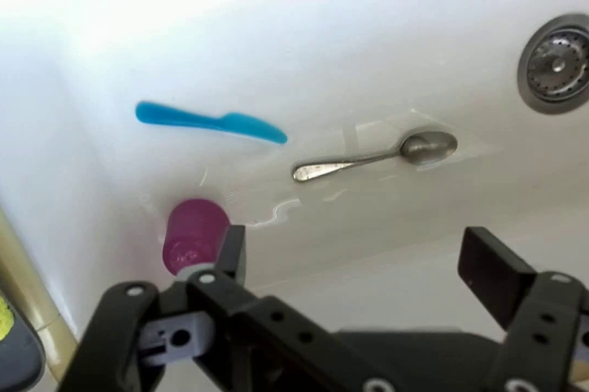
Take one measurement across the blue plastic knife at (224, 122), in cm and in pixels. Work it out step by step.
Physical span ≈ 17.1 cm
Opposite edges: (134, 109), (283, 131)
Span in pixels = √((283 - 134)² + (131 - 109)²) = 151 px
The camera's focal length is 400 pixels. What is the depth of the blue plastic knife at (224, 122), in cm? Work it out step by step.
Depth = focal length · physical span / span in pixels = 400 · 17.1 / 151 = 45.3 cm
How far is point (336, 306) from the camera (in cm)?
49.2
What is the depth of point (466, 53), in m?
0.46
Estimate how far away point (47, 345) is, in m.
0.35
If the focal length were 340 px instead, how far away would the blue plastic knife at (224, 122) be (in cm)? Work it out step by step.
Depth = focal length · physical span / span in pixels = 340 · 17.1 / 151 = 38.5 cm
